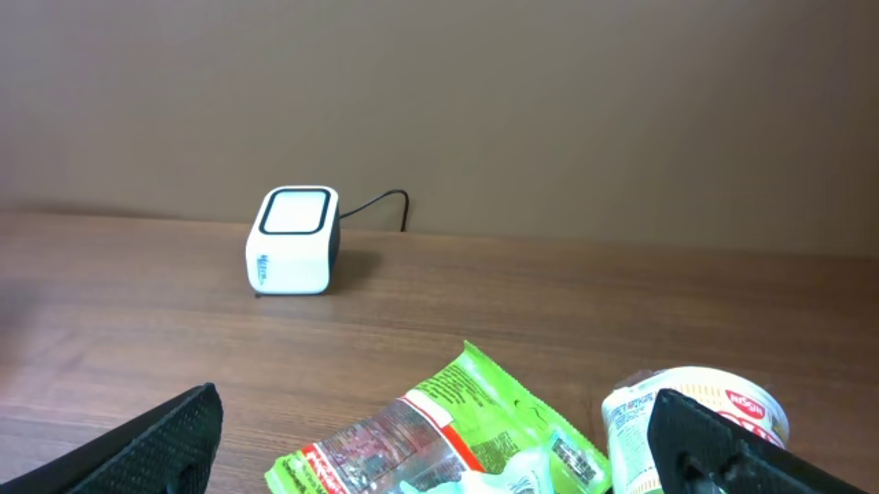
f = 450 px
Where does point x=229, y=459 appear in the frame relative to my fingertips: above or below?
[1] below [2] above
1
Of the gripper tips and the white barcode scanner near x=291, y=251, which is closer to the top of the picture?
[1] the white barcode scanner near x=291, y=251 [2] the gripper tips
1
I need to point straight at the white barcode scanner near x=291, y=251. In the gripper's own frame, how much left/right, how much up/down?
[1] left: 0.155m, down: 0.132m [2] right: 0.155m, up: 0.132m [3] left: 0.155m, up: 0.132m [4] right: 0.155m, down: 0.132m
1
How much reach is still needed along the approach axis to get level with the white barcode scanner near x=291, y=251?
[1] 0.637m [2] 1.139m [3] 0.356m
3
